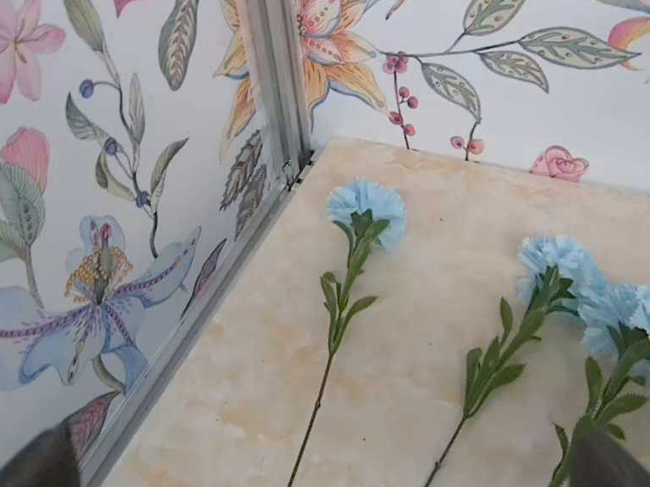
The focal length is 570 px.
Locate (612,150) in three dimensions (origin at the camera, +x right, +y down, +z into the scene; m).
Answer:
(0.257, -0.080, 0.506)

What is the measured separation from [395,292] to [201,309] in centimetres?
18.4

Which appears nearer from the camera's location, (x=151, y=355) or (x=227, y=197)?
(x=151, y=355)

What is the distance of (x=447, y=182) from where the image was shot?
55.7 cm

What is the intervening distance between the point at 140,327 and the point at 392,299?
211 mm

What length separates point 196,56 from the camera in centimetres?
47.2

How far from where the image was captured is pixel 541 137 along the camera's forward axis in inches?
20.70

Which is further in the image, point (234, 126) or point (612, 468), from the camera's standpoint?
point (234, 126)

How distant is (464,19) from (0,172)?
37.5 centimetres

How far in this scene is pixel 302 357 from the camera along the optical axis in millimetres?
448

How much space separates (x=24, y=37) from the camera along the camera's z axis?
329 millimetres

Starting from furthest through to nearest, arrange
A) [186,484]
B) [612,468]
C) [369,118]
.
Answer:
1. [369,118]
2. [186,484]
3. [612,468]

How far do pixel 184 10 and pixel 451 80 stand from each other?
250 mm

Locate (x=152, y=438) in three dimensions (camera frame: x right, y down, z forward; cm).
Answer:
(-11.8, 12.0, 41.8)

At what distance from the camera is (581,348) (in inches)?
16.82

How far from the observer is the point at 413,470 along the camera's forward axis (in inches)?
15.18

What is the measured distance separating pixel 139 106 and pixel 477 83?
11.81 inches

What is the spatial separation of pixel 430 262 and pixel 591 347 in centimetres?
13.9

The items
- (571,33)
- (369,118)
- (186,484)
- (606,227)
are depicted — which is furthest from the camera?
(369,118)

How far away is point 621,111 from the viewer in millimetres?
478

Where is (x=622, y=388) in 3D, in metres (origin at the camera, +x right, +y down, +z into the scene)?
(0.197, 0.086, 0.400)

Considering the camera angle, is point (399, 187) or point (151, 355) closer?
point (151, 355)

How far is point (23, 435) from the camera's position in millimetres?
413
